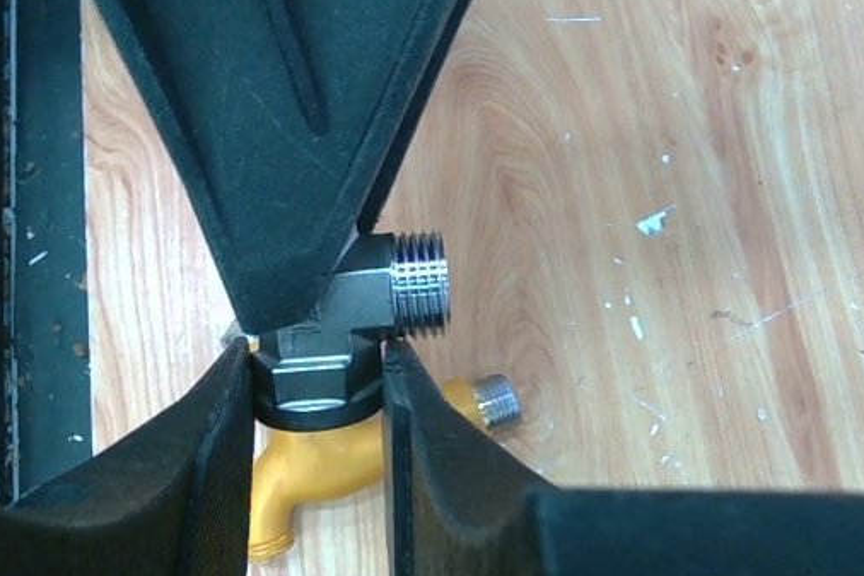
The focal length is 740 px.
the silver-grey T-shaped fitting at (385, 301) camera distance: 12.7 cm.
line length the silver threaded fitting at (419, 258) to the silver-grey T-shaped fitting at (385, 301): 0.9 cm.
longest side of the silver threaded fitting at (419, 258): 1.8 cm.
the brass-orange bent spout distance to camera: 25.0 cm.
